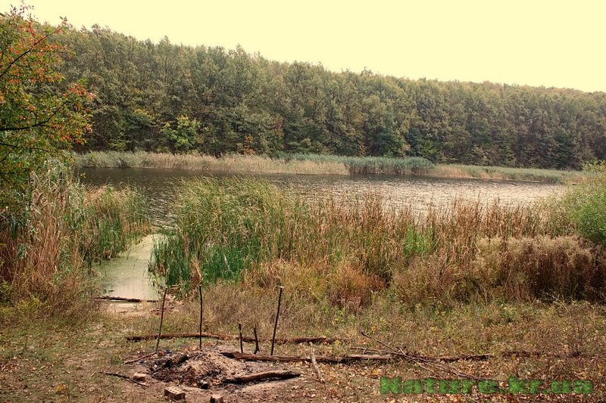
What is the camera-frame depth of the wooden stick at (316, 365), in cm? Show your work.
Opposite edges: (311, 347), (323, 383)
Physical size across the line of sight ~ 35.2 cm
Apparent size = sqrt((323 - 311)**2 + (383 - 347)**2) = 38 px
Focal length ~ 420 px
Depth = focal length * physical size / apparent size = 420 * 35.2 / 38 = 389.1 cm
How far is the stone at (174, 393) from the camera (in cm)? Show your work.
Opposite edges: (164, 390), (185, 397)
Physical size across the line of sight ~ 17.9 cm
Apparent size = sqrt((185 - 164)**2 + (397 - 390)**2) = 22 px
Depth = focal length * physical size / apparent size = 420 * 17.9 / 22 = 341.7 cm
